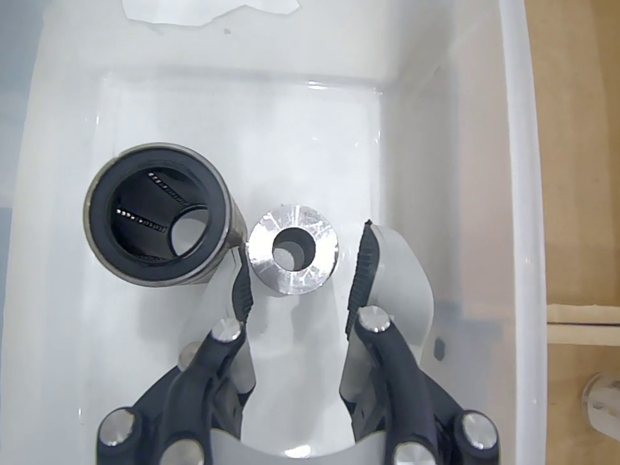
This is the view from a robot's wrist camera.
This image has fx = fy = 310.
**Question:** Judging by the image, how wide do you think the small aluminium bushing seen at (294, 257) is, in centimeters? Tell me briefly.
**Answer:** Maybe 3.8 centimeters.

**Question:** How far apart, point to point, are the larger linear bearing seen at (159, 223) and the small aluminium bushing seen at (294, 257), in centimeters? Tell me briefly.
**Answer:** Estimated: 6.5 centimeters.

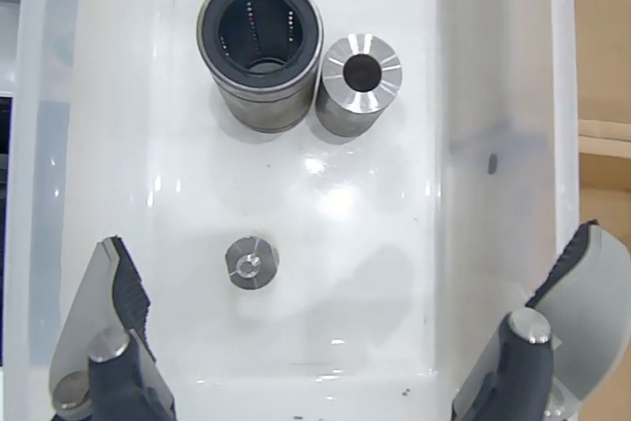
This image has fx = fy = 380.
**Question:** Judging by the image, how wide do you think the small plug seen at (252, 265) is, in centimeters? Tell me briefly.
**Answer:** Maybe 2.3 centimeters.

**Question:** How far apart, point to point, are the black bearing seen at (261, 47) and the small plug seen at (252, 265), in centimeters? Tell me briefly.
**Answer:** Estimated: 10.9 centimeters.

